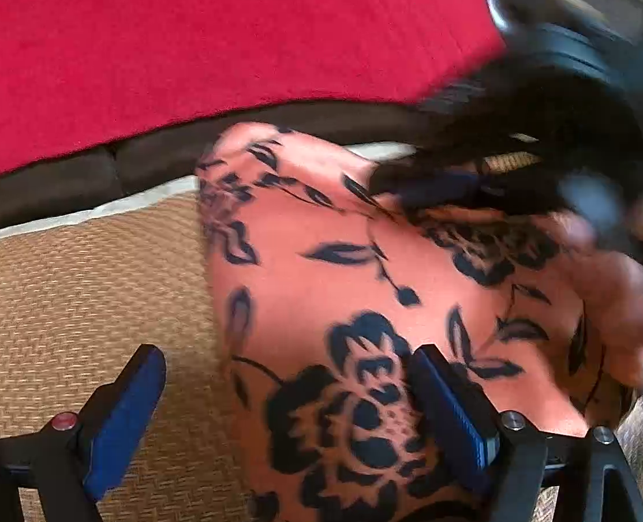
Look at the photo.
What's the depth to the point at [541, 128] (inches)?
I'd say 3.6 in.

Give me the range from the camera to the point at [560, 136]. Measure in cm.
Roughly 9.0 cm from the viewpoint.

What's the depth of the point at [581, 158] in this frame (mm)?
Depth: 89 mm.

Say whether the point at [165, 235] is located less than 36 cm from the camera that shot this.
Yes.

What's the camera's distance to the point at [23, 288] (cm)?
Around 21.3 cm.

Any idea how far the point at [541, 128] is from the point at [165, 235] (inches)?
I'd say 10.5 in.

